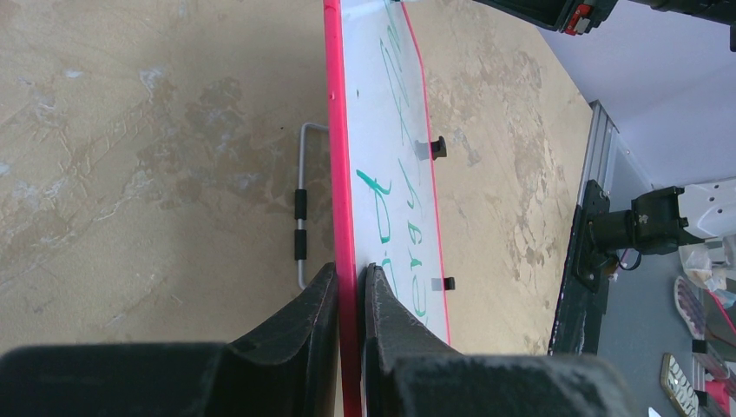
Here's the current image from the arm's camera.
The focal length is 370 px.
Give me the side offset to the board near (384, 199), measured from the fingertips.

14 mm to the right.

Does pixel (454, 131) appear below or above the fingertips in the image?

Above.

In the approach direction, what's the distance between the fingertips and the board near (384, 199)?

51 mm.

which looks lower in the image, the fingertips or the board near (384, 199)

The fingertips.

